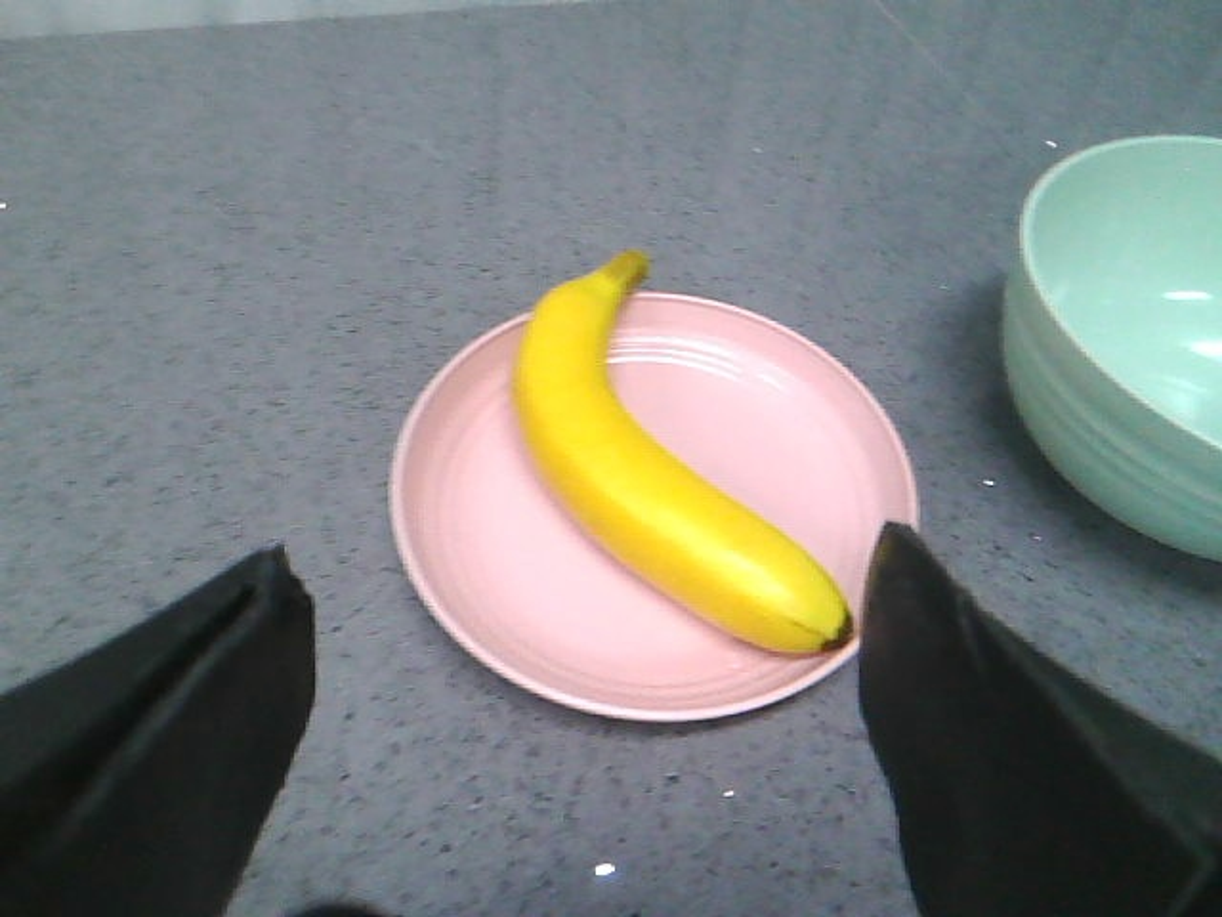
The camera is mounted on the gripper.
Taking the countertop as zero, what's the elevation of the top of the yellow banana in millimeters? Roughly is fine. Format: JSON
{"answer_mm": 45}

